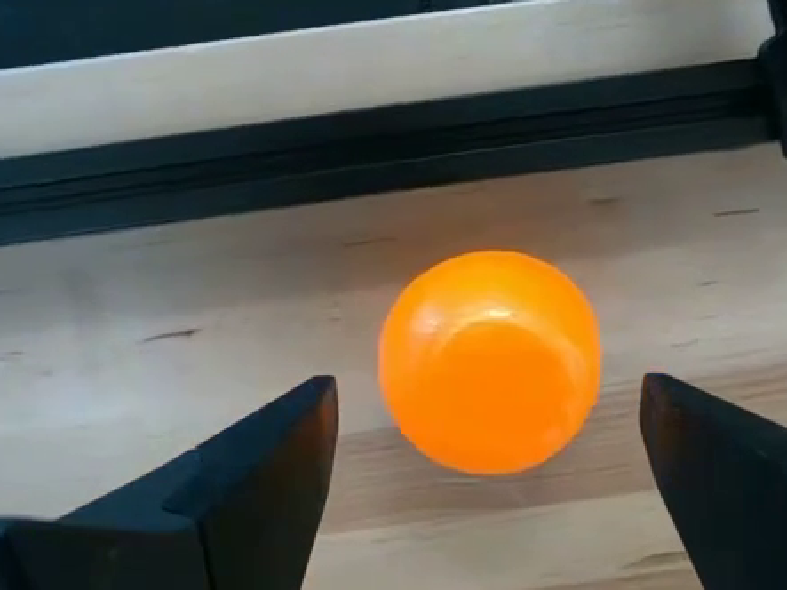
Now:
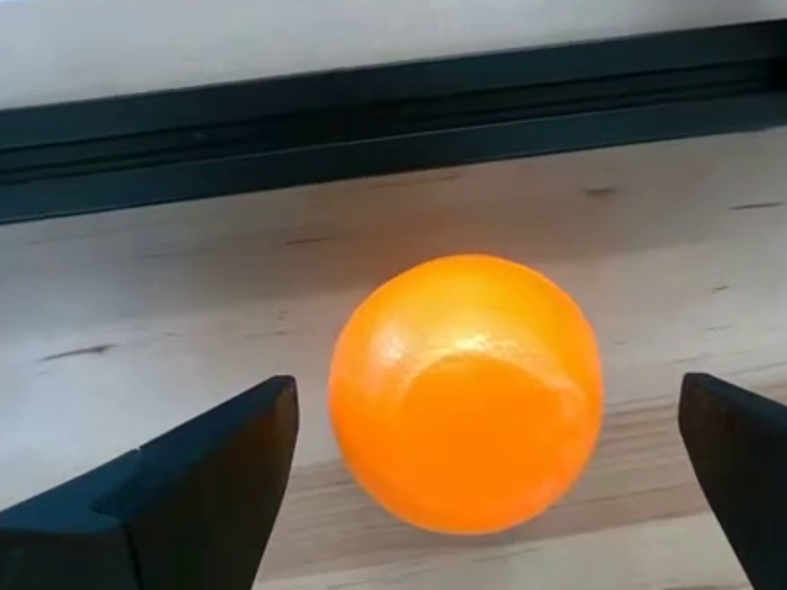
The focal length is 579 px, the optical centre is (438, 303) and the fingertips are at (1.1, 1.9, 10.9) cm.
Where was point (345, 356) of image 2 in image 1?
[390, 335]
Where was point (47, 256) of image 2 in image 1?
[149, 256]
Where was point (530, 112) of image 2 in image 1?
[541, 136]
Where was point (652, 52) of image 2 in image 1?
[639, 87]
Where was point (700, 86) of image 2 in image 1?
[680, 113]
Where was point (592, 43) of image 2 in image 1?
[590, 81]
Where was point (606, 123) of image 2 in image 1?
[605, 144]
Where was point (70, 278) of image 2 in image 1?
[166, 274]
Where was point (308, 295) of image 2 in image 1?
[358, 287]
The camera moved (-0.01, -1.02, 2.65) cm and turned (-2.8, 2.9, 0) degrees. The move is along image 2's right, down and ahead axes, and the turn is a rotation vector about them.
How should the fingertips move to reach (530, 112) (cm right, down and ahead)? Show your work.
Match in image 1: (541, 136)
Lens distortion: small
Corrected for the turn = (541, 136) rotated by (2.8, -2.9, 0) degrees = (512, 106)
Parallax in x = 512 − 530 = -18 px
Pixels from centre = 512 − 438 = 74 px
Depth = (focal length × move right − pixels from centre × move ahead) ÷ parallax = (579 × (-0.01) − 74 × 2.65) ÷ (-18) = (-5.79 − 196.1) ÷ (-18) = -201.89 ÷ (-18) = 11.2 cm
Right of the camera = (x − centre x) × depth ÷ focal length = (530 − 438) × 11.2 ÷ 579 = 1.8 cm
Down from the camera = (y − centre y) × depth ÷ focal length = (112 − 303) × 11.2 ÷ 579 = -3.7 cm
From the fingertips = (right, down, depth) − fingertips = (1.8, -3.7, 11.2) − (1.1, 1.9, 10.9) = (0.7, -5.6, 0.3) cm
Between the fingers? no
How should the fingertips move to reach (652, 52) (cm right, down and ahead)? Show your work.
Match in image 1: (639, 87)
Lens distortion: small
Corrected for the turn = (639, 87) rotated by (2.8, -2.9, 0) degrees = (610, 58)
Parallax in x = 610 − 652 = -42 px
Pixels from centre = 610 − 438 = 172 px
Depth = (focal length × move right − pixels from centre × move ahead) ÷ parallax = (579 × (-0.01) − 172 × 2.65) ÷ (-42) = (-5.79 − 455.8) ÷ (-42) = -461.59 ÷ (-42) = 11.0 cm
Right of the camera = (x − centre x) × depth ÷ focal length = (652 − 438) × 11.0 ÷ 579 = 4.1 cm
Down from the camera = (y − centre y) × depth ÷ focal length = (52 − 303) × 11.0 ÷ 579 = -4.8 cm
From the fingertips = (right, down, depth) − fingertips = (4.1, -4.8, 11.0) − (1.1, 1.9, 10.9) = (3.0, -6.7, 0.1) cm
Between the fingers? no
